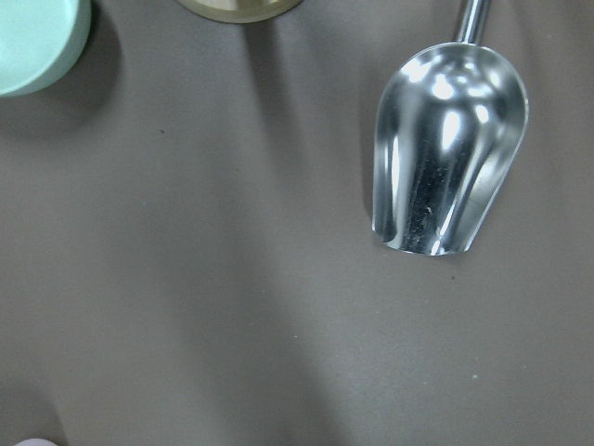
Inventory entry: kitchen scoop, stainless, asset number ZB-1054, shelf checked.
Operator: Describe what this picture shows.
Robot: A shiny metal scoop lies on a plain flat surface, with a pale green rounded object, a yellowish-beige round object and a small pale object partly visible at the edges.
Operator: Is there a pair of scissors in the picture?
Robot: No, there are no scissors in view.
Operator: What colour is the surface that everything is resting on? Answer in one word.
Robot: Grey
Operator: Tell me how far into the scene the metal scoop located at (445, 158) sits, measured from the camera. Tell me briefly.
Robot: 303 mm, roughly.
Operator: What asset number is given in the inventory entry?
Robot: ZB-1054
